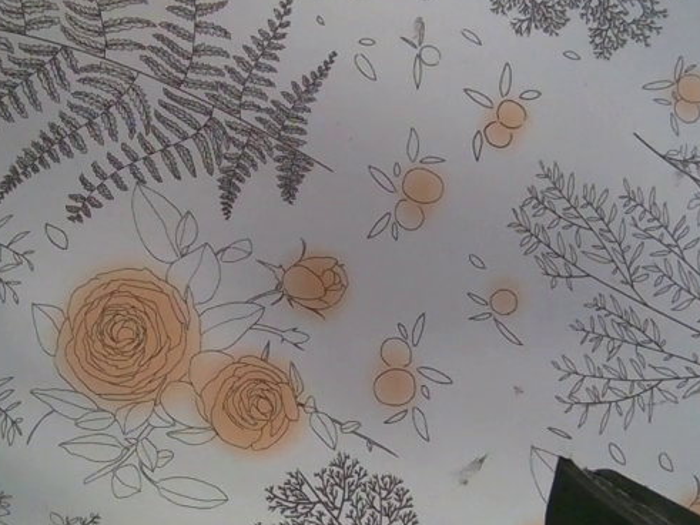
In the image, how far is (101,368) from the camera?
0.551ft

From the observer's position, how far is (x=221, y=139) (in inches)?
7.23

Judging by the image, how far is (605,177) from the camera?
0.205 m

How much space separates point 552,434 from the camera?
19.0 cm

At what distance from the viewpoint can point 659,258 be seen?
8.06 inches

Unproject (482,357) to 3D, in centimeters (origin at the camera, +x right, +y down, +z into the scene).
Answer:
(3.9, 2.9, 19.0)

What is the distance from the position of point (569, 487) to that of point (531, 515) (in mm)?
97

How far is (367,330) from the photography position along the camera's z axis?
0.604 ft

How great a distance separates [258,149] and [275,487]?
100mm

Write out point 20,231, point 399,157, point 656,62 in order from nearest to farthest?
1. point 20,231
2. point 399,157
3. point 656,62

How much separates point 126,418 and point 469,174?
0.127 m

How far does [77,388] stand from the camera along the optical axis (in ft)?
0.544

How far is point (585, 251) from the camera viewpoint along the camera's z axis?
0.200 meters

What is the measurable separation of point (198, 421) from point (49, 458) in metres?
0.044

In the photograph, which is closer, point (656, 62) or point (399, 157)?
point (399, 157)

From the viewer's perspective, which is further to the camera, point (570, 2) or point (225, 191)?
point (570, 2)

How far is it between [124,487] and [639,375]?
15.8 cm

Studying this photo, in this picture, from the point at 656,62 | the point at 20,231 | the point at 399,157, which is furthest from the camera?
the point at 656,62

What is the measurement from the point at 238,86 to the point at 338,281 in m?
0.067

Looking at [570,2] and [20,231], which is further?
[570,2]

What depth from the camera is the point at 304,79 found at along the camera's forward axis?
0.191 m

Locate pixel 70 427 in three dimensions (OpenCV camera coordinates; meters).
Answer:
(-0.080, 0.047, 0.164)

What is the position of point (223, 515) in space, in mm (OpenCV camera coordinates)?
(-36, 73, 169)
